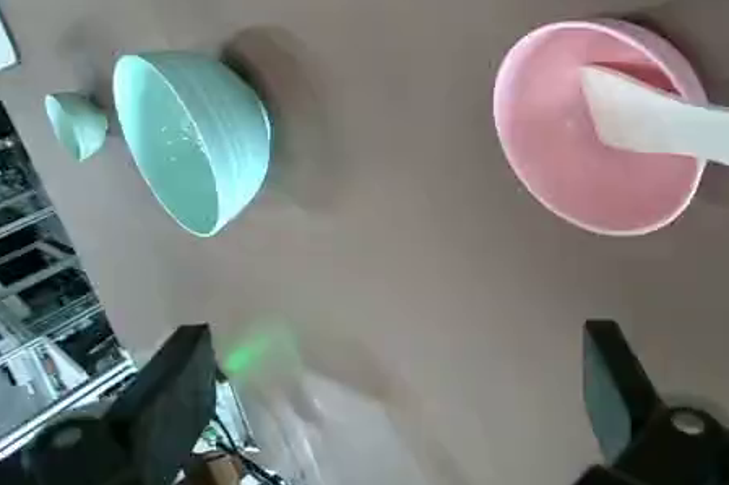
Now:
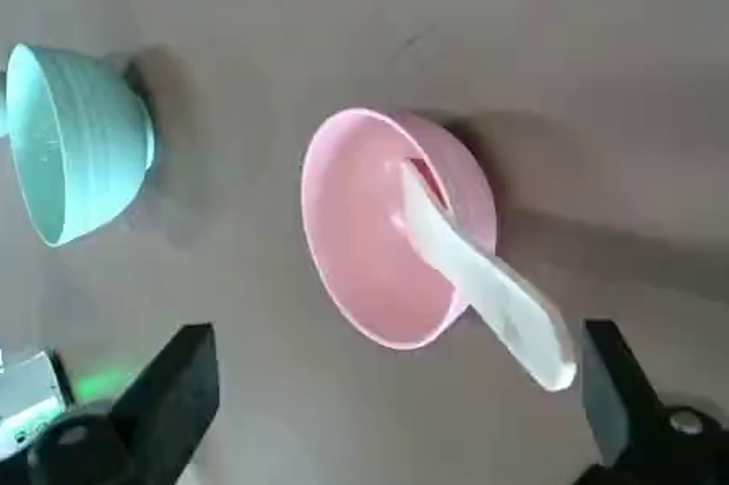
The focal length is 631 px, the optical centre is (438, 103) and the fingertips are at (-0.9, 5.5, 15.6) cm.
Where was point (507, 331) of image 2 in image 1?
out of view
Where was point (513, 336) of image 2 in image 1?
out of view
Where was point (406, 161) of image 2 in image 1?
[590, 65]
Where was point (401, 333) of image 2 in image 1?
[638, 220]
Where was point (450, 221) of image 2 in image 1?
[687, 102]
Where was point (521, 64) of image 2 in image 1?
out of view
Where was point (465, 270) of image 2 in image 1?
[727, 138]
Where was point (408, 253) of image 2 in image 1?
[608, 151]
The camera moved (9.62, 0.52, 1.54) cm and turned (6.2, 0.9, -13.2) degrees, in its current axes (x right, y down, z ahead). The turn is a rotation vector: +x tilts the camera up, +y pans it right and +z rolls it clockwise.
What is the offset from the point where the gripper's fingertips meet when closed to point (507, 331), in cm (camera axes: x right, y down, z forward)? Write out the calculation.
Same point in image 1: out of view, so can't triangulate
Depth ~ 20.0 cm
Right of the camera = (x - centre x) * depth / focal length = (507 - 438) * 20.0 / 631 = 2.2 cm
Down from the camera = (y - centre y) * depth / focal length = (331 - 103) * 20.0 / 631 = 7.2 cm
Offset = (right, down, depth) - fingertips = (2.2, 7.2, 20.0) - (-0.9, 5.5, 15.6) = (3.1, 1.7, 4.4) cm
Is that point where the fingertips would close? no
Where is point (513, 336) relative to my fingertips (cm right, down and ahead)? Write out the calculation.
Same point in image 1: out of view, so can't triangulate
Depth ~ 19.4 cm
Right of the camera = (x - centre x) * depth / focal length = (513 - 438) * 19.4 / 631 = 2.3 cm
Down from the camera = (y - centre y) * depth / focal length = (336 - 103) * 19.4 / 631 = 7.2 cm
Offset = (right, down, depth) - fingertips = (2.3, 7.2, 19.4) - (-0.9, 5.5, 15.6) = (3.2, 1.7, 3.8) cm
Is that point where the fingertips would close? no
